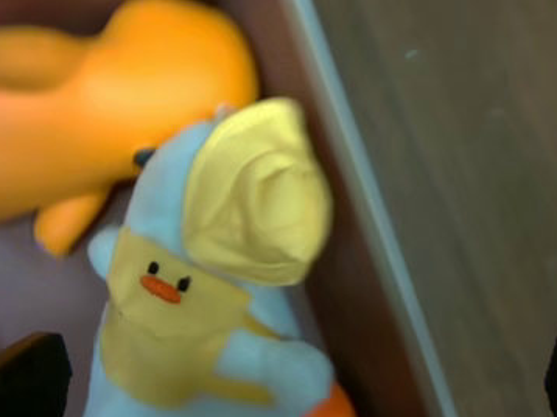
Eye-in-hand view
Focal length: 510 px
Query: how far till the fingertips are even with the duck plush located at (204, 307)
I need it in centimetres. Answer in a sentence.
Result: The remaining forward travel before the fingers are even with the duck plush located at (204, 307) is 5 cm.
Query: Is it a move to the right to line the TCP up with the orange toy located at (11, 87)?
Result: no
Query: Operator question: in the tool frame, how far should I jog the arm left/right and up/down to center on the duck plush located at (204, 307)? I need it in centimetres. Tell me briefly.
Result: Go 3 cm left and 3 cm down.
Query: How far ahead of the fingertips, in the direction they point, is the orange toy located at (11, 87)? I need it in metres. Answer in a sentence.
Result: Counting only the direction the gripper points, the orange toy located at (11, 87) is ahead of the jaw tips by 0.07 m.
